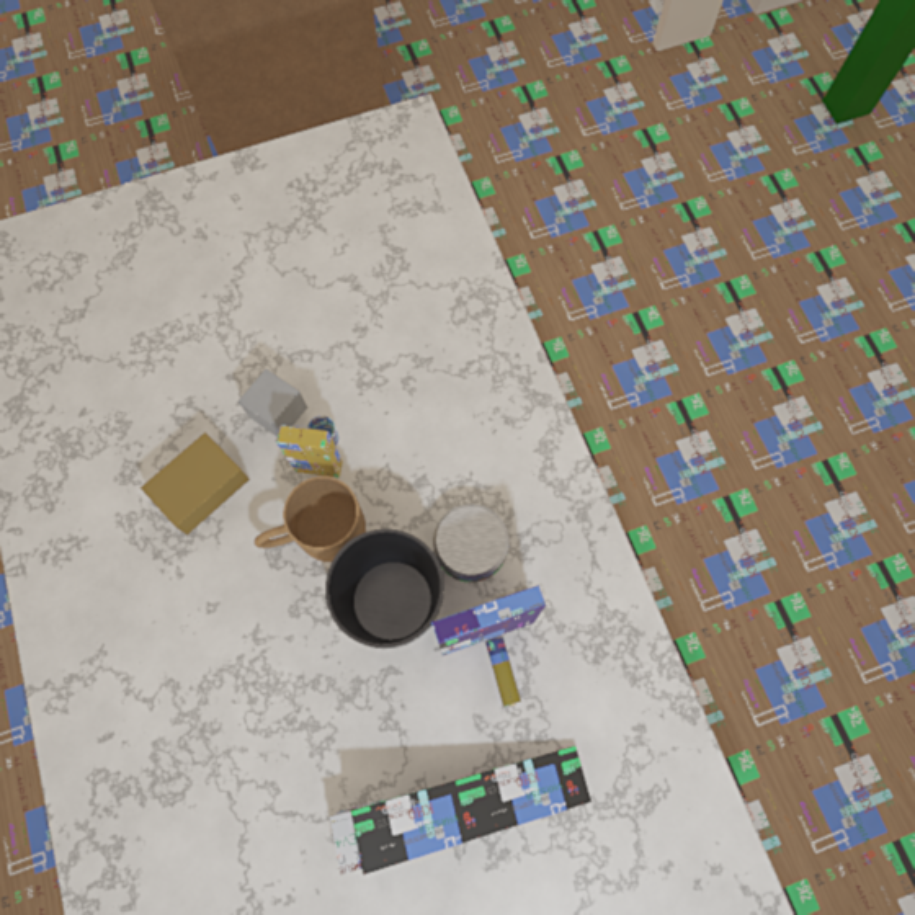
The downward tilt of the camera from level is 71 degrees.
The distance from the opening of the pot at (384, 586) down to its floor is 3.6 inches.
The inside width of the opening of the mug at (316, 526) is 3.0 inches.
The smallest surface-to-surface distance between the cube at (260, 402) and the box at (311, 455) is 1.2 inches.
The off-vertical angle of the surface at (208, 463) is 90 degrees.
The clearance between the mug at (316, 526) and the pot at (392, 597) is 0.5 inches.
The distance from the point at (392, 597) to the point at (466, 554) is 3.9 inches.
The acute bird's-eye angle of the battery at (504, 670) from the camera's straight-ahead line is 14 degrees.
